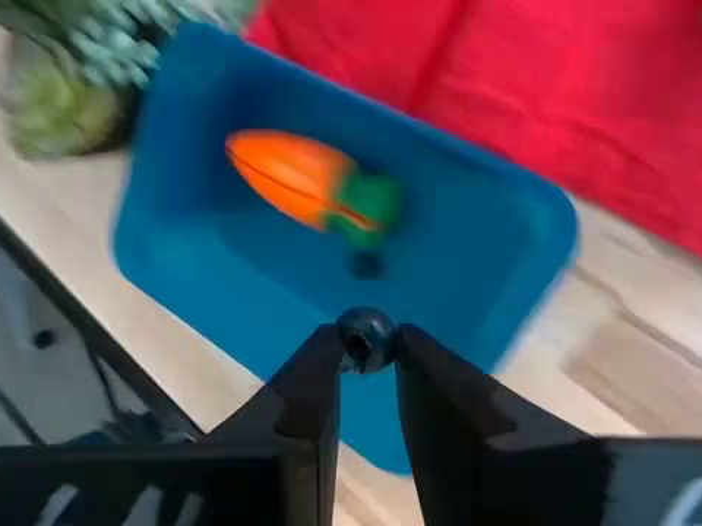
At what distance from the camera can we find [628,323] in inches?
8.28

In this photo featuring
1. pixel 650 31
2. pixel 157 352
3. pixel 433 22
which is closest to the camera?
pixel 650 31

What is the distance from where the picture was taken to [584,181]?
20.8 centimetres

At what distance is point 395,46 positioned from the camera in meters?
0.230

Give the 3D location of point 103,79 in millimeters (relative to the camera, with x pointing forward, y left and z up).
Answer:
(231, 125, 92)

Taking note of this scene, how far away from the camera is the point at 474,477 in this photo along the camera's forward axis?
6.2 centimetres

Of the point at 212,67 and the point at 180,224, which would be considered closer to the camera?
the point at 212,67

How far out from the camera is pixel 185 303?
0.233 metres

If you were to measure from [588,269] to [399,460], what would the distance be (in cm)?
11.7

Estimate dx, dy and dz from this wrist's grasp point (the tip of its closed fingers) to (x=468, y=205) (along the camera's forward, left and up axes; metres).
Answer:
(0.120, -0.051, 0.046)

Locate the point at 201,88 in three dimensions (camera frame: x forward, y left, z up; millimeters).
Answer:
(227, 73, 85)

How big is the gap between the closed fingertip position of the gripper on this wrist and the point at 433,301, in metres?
0.138

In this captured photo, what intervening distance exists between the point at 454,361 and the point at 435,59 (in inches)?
7.02

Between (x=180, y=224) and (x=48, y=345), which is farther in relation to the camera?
(x=48, y=345)

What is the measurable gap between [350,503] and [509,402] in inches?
9.50

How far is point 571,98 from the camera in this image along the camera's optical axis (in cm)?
20.5

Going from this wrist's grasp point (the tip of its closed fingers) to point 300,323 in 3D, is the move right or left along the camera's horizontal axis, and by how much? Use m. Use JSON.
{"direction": "left", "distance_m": 0.034}

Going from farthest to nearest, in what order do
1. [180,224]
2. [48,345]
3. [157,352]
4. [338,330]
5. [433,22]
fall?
[48,345]
[157,352]
[180,224]
[433,22]
[338,330]

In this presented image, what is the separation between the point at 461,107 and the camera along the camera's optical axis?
0.714 feet

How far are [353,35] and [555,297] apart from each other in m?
0.160

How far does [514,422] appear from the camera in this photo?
63 mm

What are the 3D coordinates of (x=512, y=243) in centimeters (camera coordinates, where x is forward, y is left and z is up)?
(22.4, -7.5, 0.9)

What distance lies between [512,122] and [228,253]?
0.567ft

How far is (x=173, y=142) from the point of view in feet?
0.766

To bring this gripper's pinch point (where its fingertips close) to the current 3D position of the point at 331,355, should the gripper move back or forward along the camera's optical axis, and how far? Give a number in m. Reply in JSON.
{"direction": "back", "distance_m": 0.022}

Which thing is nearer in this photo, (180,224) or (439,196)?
(439,196)

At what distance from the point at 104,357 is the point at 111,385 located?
2.3cm
